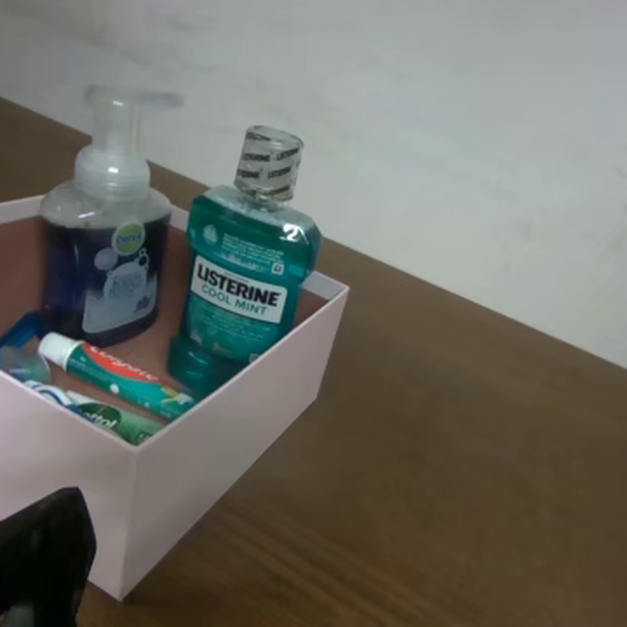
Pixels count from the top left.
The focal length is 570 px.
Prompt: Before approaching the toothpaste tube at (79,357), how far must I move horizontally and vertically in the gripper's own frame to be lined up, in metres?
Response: Go 0.174 metres to the left and 0.097 metres down.

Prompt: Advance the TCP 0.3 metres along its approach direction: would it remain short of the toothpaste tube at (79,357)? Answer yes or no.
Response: no

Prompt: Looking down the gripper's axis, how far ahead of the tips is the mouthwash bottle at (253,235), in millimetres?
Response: Close to 227 millimetres.

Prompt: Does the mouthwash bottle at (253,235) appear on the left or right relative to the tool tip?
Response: Should be left.

